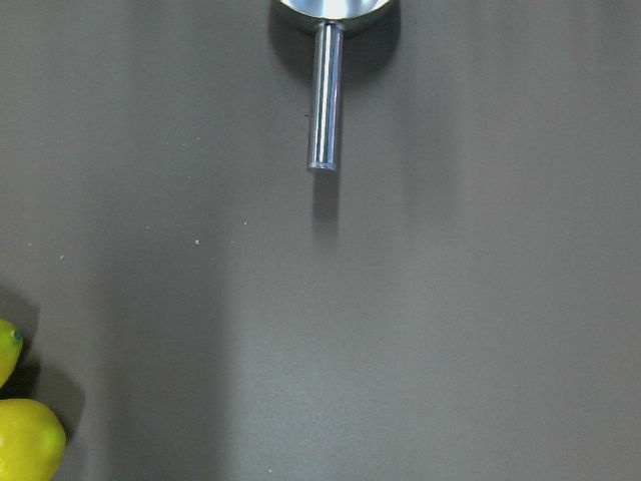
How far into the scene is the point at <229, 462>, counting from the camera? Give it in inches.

Around 13.3 inches.

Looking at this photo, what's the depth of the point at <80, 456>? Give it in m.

Around 0.335 metres.

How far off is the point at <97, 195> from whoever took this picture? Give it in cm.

Around 33.4 centimetres.

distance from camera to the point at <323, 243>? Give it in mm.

Around 338 millimetres.

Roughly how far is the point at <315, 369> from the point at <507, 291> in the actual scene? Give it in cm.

Around 15.1 centimetres.

